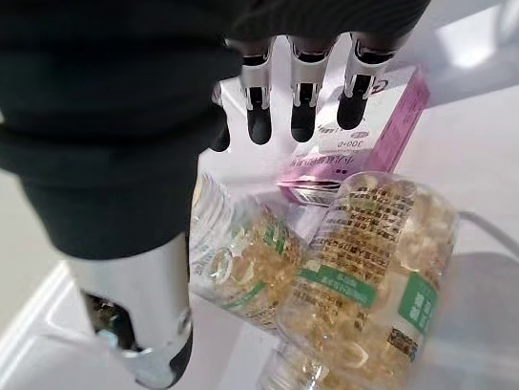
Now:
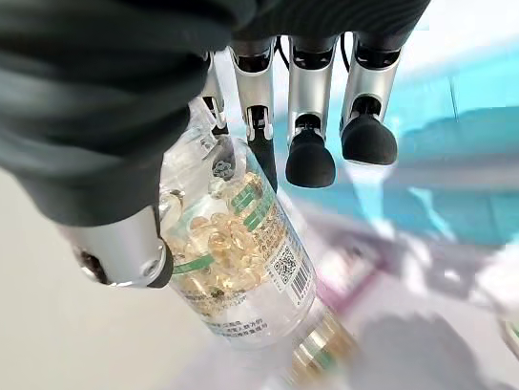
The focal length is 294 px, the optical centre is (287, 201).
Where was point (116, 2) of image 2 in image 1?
on the gripper
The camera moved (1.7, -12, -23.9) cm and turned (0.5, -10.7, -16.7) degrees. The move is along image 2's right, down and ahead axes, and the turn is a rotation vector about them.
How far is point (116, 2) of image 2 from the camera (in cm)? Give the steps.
In image 1: it moves with the camera, so can't triangulate
Depth by eye ≈ 3.2 cm
